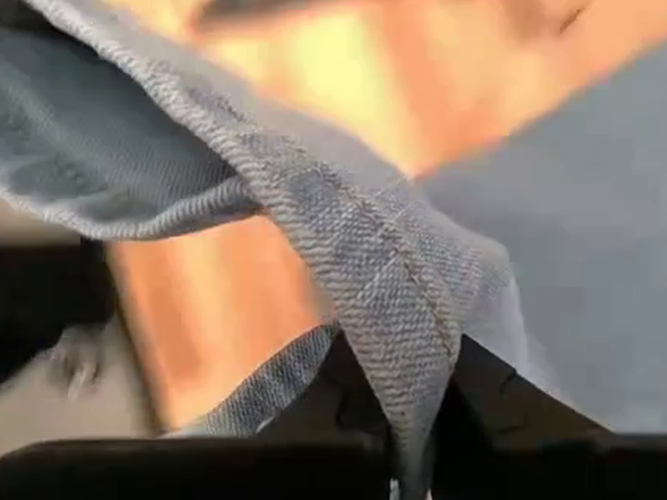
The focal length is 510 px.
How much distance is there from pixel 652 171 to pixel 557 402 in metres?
0.35

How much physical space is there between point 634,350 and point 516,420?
32.7 cm

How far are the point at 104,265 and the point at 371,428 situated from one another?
1.432 feet

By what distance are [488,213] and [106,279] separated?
322mm

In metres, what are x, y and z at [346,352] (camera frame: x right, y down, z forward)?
(0.002, 0.016, 0.080)

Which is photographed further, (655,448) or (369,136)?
(369,136)

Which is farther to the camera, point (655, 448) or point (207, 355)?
point (207, 355)

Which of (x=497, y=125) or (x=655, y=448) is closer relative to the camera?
(x=655, y=448)

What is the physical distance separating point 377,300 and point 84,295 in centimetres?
43.0

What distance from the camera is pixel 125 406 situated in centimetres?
43.6

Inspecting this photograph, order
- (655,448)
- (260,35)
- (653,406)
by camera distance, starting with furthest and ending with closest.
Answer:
(260,35) → (653,406) → (655,448)

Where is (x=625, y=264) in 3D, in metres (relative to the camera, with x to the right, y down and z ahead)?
(0.199, 0.010, 0.341)

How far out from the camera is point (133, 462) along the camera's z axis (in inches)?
1.39

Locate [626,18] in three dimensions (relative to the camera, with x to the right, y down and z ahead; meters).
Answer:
(0.227, -0.180, 0.382)

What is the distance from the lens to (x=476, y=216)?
382 mm

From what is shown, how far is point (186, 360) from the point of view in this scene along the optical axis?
0.42 meters

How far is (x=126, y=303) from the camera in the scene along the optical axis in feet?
1.44

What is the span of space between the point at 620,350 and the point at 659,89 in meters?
0.20

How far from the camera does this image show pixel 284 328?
40.7 centimetres

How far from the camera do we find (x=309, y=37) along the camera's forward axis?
0.43m

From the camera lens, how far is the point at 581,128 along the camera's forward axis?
37.7 centimetres

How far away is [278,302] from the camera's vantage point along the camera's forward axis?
41.2cm

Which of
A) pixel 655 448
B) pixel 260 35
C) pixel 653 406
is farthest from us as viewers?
pixel 260 35
